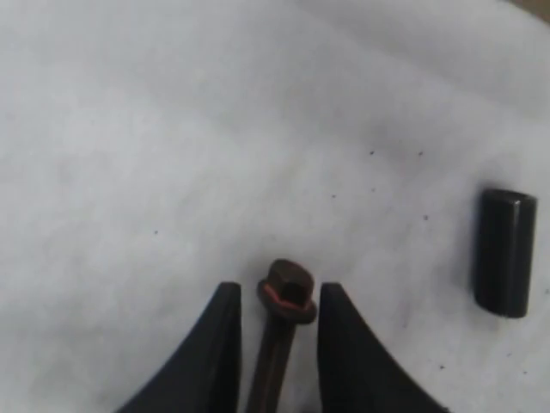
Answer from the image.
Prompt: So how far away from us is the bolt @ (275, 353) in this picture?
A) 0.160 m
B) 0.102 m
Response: A)

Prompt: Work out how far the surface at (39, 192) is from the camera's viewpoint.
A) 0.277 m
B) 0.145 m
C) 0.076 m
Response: B)

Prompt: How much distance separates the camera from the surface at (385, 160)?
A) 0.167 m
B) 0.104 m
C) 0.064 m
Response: A)

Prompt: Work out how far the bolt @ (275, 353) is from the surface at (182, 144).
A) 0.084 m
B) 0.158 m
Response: A)

